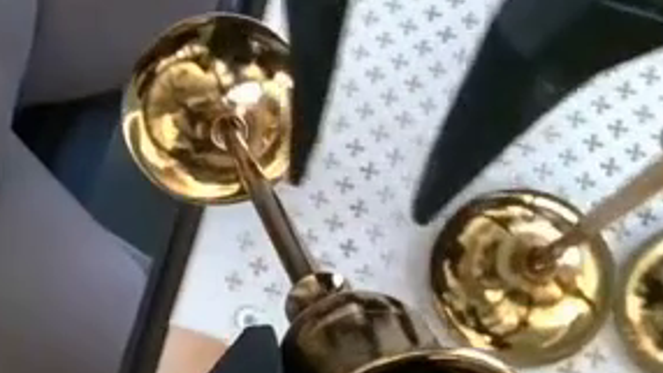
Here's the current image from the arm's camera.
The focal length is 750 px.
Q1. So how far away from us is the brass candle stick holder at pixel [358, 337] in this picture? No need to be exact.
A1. 4 inches.

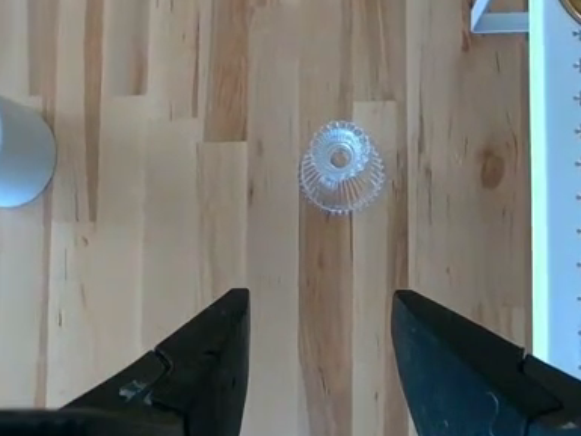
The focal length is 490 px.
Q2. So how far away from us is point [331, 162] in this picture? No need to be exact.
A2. 13 inches.

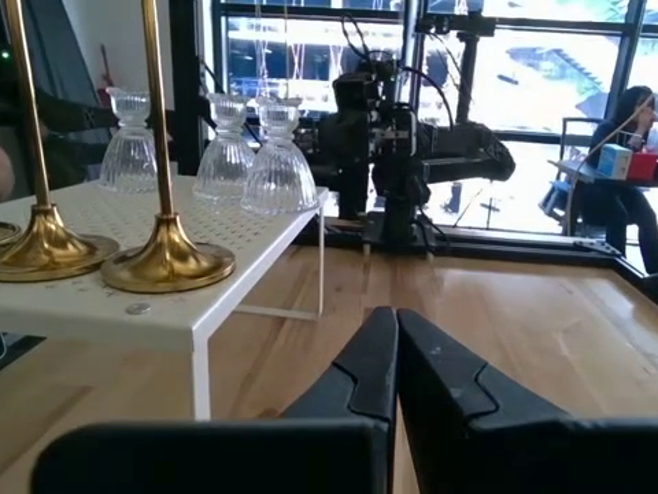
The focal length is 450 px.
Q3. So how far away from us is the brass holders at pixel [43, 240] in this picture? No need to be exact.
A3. 9 inches.

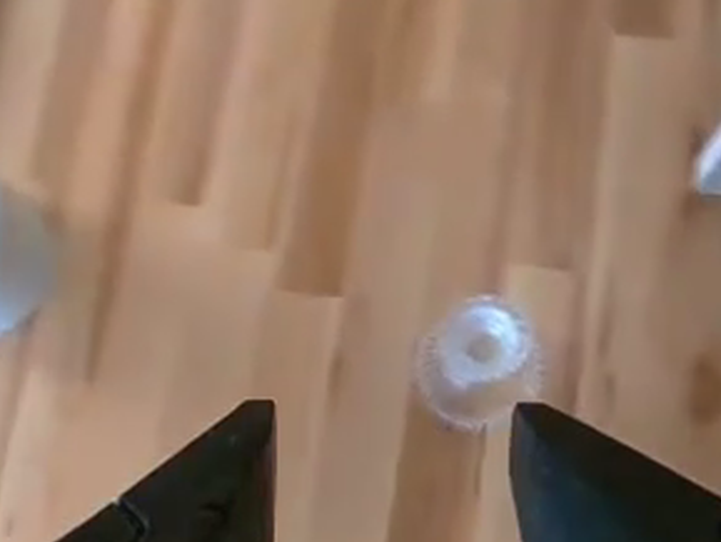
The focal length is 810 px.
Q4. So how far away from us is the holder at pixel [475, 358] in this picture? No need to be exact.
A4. 14 inches.

